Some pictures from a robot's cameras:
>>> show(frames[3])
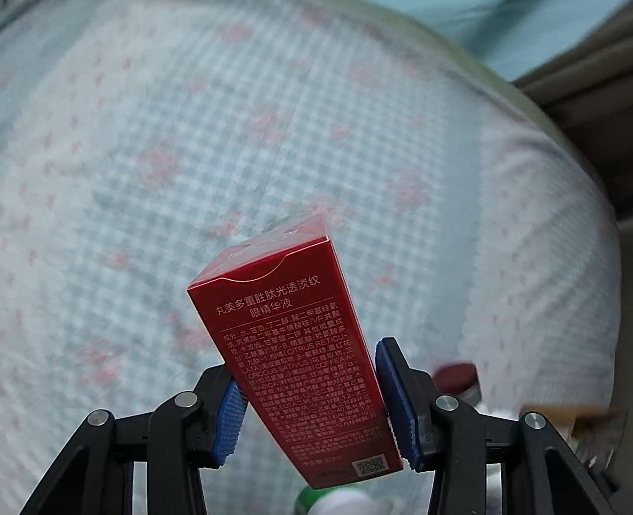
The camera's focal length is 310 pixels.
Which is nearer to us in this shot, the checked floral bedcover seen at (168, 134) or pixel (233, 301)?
pixel (233, 301)
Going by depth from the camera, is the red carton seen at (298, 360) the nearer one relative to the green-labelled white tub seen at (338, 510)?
yes
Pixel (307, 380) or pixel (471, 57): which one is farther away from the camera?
pixel (471, 57)
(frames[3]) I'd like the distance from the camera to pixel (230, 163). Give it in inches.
10.5
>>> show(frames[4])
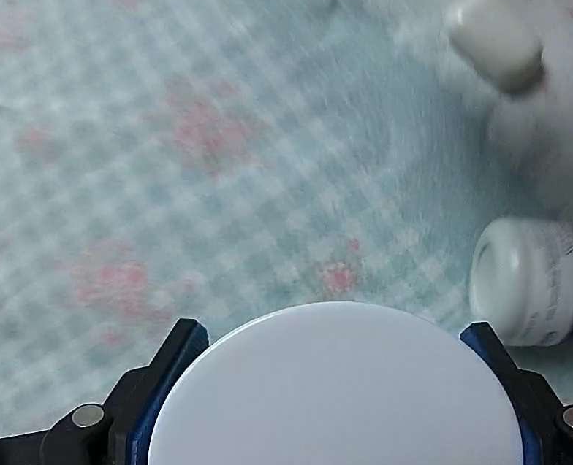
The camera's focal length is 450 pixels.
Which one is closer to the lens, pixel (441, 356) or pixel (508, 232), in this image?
pixel (441, 356)
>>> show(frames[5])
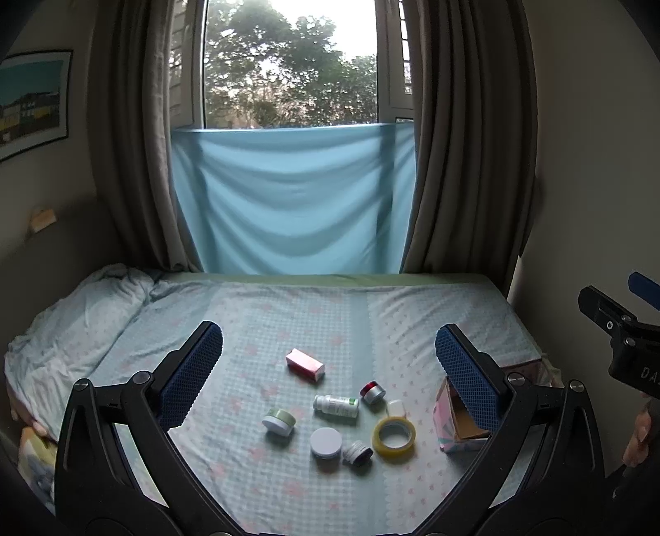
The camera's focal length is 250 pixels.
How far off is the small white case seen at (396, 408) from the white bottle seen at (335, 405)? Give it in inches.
6.0
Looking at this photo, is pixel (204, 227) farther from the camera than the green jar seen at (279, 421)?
yes
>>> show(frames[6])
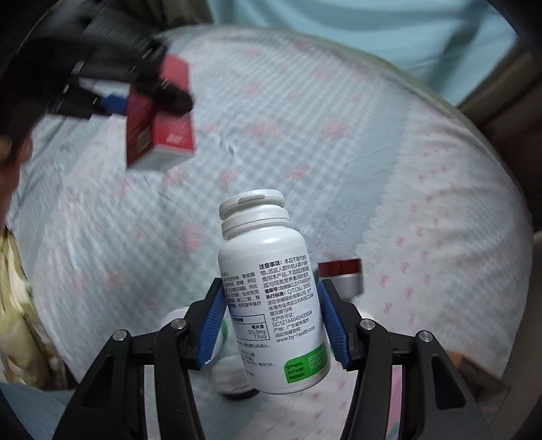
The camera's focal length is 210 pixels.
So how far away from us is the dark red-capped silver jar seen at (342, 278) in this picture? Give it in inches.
7.7
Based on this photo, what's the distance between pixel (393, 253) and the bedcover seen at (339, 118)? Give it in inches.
8.6
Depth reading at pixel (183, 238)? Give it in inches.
9.8
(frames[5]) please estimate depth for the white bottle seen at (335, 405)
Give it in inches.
20.4
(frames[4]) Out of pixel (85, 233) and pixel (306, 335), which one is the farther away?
pixel (85, 233)
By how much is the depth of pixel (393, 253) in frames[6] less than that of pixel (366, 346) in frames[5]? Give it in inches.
19.6
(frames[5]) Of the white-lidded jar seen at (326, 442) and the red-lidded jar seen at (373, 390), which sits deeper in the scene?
red-lidded jar
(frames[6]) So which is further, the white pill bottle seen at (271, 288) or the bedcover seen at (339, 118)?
bedcover
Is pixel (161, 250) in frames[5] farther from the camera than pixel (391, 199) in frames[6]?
yes
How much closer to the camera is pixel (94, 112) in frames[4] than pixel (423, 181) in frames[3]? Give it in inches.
5.1
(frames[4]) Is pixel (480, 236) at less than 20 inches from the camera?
yes
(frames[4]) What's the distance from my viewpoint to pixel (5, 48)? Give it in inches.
8.6
